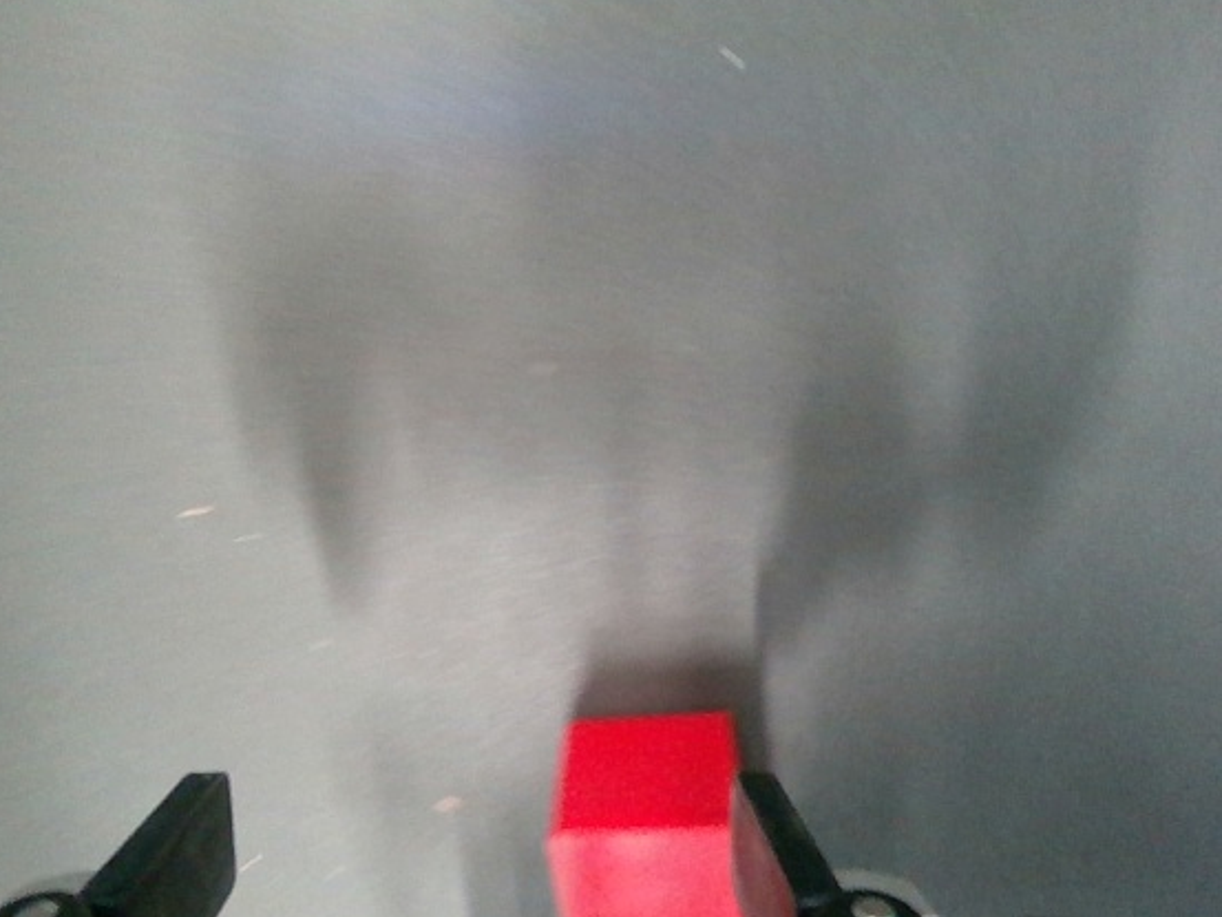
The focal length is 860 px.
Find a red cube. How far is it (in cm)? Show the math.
Location: (639, 831)
Edges: (548, 852), (729, 840)
Span in pixels = √((729 - 548)² + (852 - 840)²) = 181 px
Physical span ≈ 3.2 cm
Depth = focal length · physical span / span in pixels = 860 · 3.2 / 181 = 15.2 cm
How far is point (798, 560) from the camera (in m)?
0.163
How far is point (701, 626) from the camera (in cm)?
17.0
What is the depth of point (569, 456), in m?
0.161
